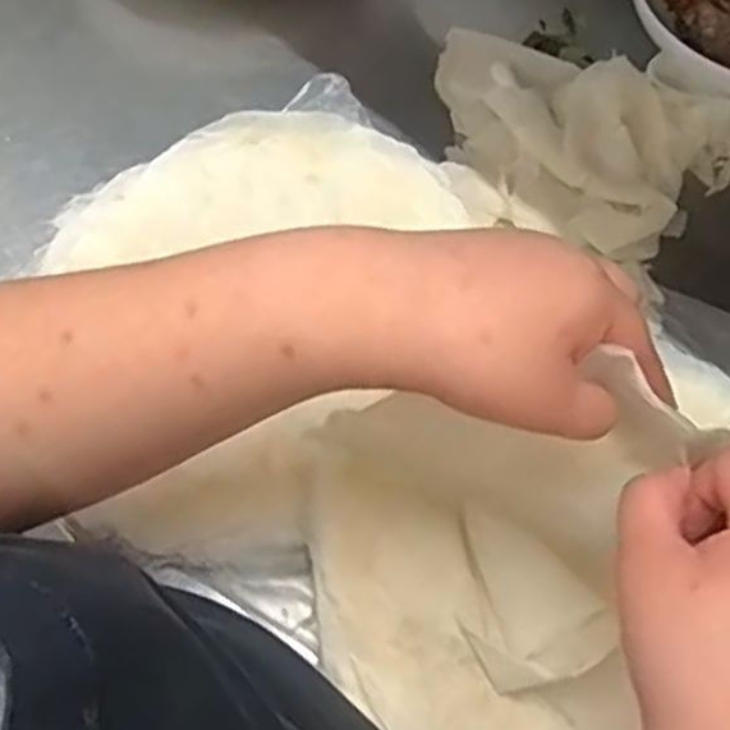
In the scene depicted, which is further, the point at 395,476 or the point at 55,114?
the point at 55,114

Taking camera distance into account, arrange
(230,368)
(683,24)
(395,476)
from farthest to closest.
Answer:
(683,24), (395,476), (230,368)

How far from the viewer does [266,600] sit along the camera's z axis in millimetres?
481

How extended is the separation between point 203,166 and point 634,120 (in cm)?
28.4

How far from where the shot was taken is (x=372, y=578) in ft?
1.502

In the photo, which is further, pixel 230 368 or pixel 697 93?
pixel 697 93

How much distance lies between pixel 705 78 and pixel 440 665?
1.325ft

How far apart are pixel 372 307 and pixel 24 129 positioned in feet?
1.362

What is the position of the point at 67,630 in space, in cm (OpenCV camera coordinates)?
(-6.7, 5.8, 20.7)

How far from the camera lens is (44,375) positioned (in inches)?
12.65

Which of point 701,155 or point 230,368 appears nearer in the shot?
point 230,368

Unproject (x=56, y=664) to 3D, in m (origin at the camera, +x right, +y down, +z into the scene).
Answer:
(-0.066, 0.063, 0.200)

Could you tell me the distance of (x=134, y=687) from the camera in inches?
8.71

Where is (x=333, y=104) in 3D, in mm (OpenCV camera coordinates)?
(-22, -182, 606)

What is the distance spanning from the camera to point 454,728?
435mm

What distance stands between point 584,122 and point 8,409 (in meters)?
0.415

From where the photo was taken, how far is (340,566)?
0.461 meters

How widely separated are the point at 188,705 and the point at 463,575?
0.768 feet

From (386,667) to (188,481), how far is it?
135 mm

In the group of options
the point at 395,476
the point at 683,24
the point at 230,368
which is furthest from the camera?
the point at 683,24

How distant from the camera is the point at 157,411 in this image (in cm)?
32.7

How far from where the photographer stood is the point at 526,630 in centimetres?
43.7

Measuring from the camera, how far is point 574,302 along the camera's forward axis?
1.075 ft
